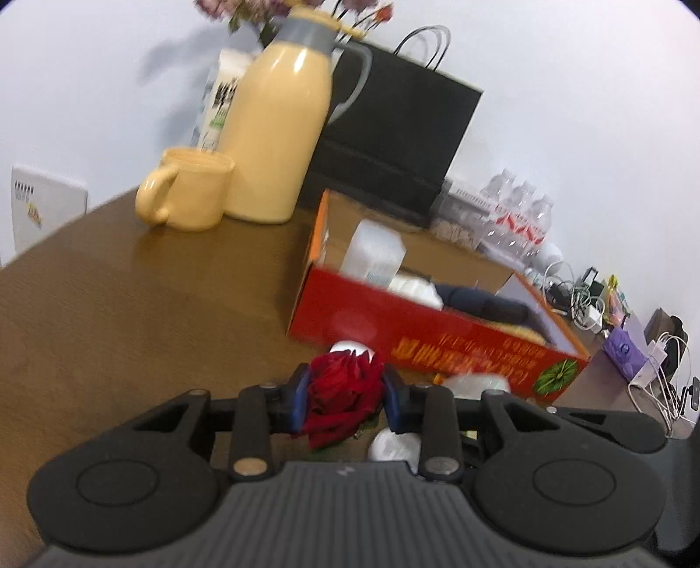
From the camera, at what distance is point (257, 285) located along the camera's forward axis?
1.007 feet

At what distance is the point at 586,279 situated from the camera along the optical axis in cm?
73.2

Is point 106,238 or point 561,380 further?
point 561,380

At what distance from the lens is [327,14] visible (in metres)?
0.316

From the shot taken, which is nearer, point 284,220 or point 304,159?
point 304,159

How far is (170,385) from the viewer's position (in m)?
0.178

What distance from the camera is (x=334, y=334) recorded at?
0.840 ft

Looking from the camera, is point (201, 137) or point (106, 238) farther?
point (201, 137)

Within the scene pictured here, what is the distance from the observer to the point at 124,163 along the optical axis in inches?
24.07

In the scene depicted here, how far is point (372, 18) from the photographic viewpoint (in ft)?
1.091

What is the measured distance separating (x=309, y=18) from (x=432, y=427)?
46.4 centimetres

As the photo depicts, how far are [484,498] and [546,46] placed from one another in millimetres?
839

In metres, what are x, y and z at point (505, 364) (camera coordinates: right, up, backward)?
(0.148, -0.069, -0.279)

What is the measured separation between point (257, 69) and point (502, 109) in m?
0.515

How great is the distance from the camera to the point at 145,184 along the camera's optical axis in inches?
10.69

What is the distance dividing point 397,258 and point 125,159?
2.370 feet

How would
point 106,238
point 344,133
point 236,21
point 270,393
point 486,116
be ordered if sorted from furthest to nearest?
point 486,116 → point 344,133 → point 236,21 → point 106,238 → point 270,393

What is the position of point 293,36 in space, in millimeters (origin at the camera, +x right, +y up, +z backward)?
(-70, 332, -326)

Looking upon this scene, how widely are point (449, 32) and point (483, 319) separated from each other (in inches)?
23.20

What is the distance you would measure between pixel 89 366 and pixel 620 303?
44.88 inches

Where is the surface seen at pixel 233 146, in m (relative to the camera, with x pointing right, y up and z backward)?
(-0.148, 0.188, -0.377)

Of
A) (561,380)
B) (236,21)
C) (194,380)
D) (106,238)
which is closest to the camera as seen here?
(194,380)

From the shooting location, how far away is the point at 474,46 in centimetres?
50.0
